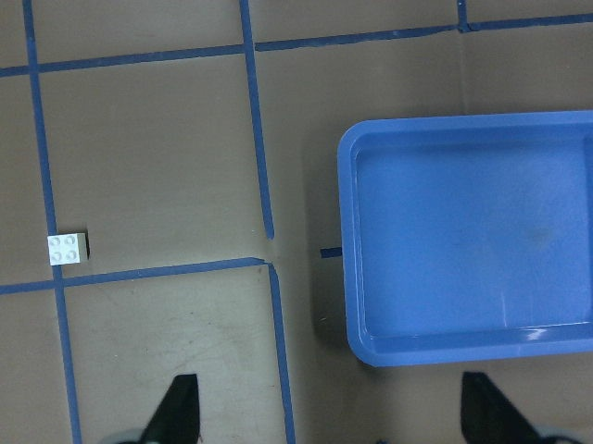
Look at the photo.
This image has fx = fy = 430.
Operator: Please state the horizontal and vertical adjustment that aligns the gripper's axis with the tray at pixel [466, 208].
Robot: Right by 0.180 m, up by 0.039 m
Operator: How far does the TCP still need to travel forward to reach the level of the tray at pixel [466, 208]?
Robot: 0.337 m
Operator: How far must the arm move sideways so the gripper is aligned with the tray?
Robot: Right by 0.180 m
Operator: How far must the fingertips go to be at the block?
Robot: 0.420 m
